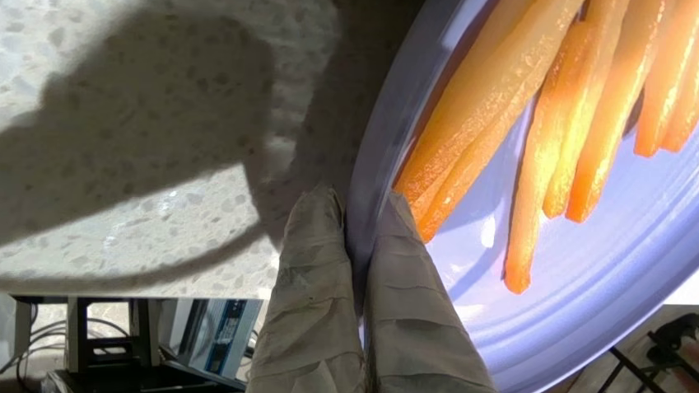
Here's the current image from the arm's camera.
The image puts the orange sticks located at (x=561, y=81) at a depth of 15.6 cm.
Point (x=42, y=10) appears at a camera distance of 11.1 cm.
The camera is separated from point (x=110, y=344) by 71.8 cm.
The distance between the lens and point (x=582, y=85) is 15.7 cm.
